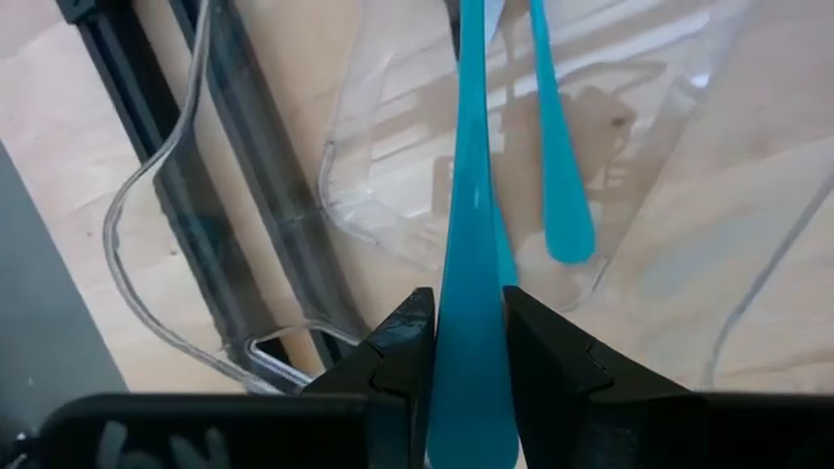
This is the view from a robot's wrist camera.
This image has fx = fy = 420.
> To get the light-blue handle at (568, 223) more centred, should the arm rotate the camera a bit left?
no
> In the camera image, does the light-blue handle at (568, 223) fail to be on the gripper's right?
no
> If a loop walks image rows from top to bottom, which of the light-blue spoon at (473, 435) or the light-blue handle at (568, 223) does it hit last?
the light-blue spoon
